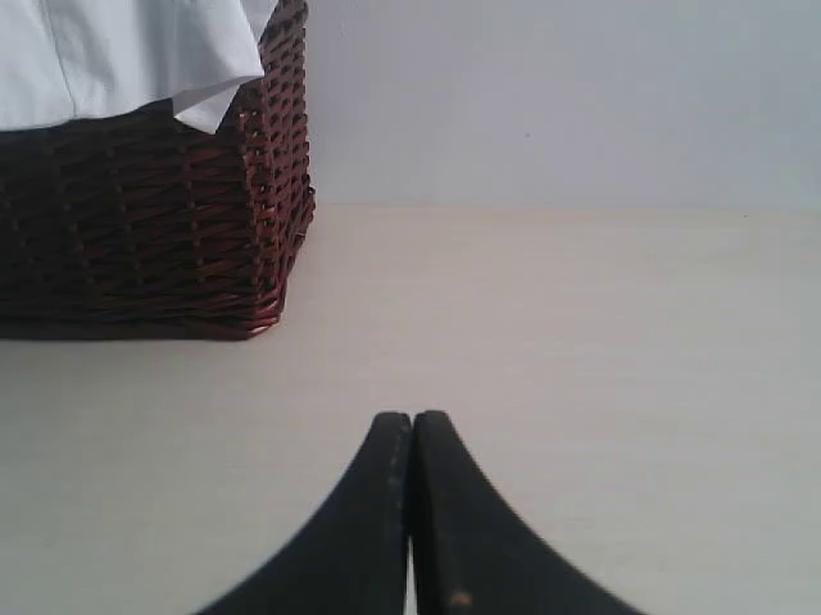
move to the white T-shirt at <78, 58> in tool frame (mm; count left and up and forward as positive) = 148, 68, 207
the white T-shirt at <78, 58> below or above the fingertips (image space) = above
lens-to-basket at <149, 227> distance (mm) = 424
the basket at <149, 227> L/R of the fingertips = left
